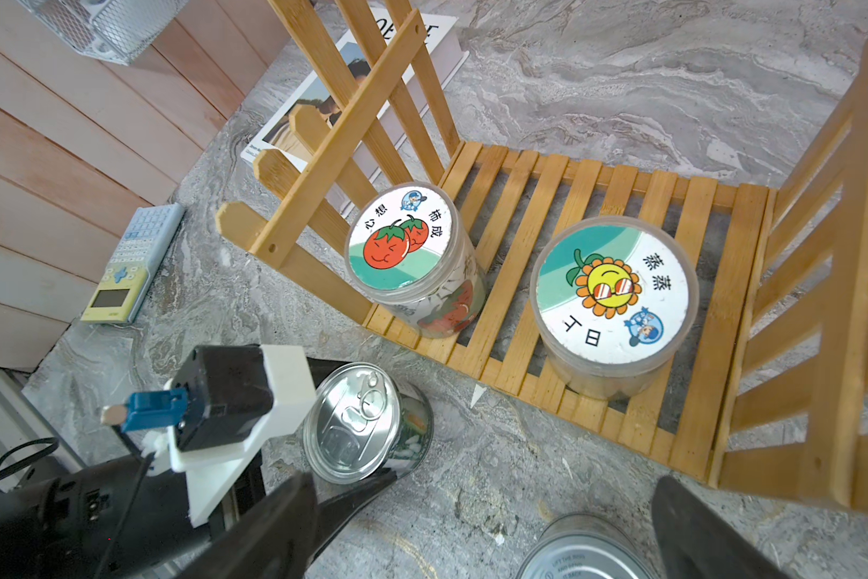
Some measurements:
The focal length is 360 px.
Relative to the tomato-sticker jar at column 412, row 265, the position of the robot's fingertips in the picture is lower.
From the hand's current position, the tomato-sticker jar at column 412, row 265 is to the left.
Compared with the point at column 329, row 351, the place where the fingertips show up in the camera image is lower.
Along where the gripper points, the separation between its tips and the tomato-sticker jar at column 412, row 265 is 0.15 m.
